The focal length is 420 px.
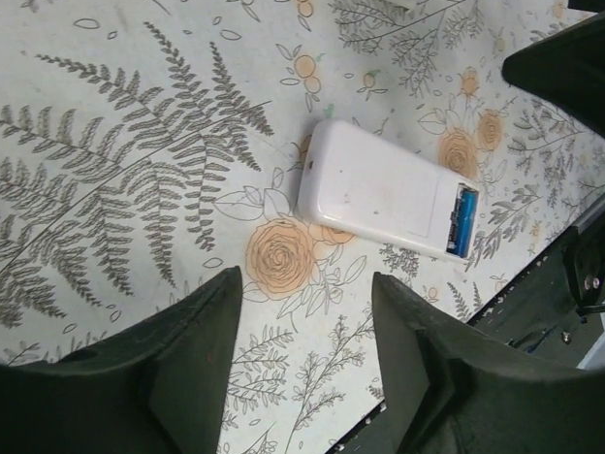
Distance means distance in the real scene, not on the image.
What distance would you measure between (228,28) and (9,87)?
93 millimetres

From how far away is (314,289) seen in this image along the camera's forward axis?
0.736 ft

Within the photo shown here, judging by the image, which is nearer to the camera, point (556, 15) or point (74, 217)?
point (74, 217)

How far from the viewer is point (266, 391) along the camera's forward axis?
0.211 metres

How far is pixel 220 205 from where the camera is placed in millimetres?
195

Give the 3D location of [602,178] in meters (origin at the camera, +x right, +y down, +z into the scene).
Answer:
(0.290, -0.047, 0.391)

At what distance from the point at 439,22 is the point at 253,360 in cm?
23.5

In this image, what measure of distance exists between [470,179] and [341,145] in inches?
5.01

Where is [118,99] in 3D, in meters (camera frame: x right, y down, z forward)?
(-0.075, -0.052, 0.171)

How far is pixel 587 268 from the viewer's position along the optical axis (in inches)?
14.16

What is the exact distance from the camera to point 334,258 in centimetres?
23.0

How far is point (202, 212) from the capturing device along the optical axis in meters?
0.191

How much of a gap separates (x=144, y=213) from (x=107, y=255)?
0.023m

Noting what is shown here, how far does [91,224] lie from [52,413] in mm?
135

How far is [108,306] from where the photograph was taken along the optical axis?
6.77 inches

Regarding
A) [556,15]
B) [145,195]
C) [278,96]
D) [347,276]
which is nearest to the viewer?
[145,195]

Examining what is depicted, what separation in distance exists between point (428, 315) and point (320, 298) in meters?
0.130

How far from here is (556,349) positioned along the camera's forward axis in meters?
0.349

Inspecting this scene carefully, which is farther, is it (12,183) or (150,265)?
(150,265)

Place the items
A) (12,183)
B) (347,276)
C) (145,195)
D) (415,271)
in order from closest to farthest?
(12,183), (145,195), (347,276), (415,271)

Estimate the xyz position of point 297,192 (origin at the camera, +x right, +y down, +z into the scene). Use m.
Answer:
(-0.003, -0.018, 0.216)

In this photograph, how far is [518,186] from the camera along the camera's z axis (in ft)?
1.044

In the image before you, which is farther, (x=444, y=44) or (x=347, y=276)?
(x=444, y=44)
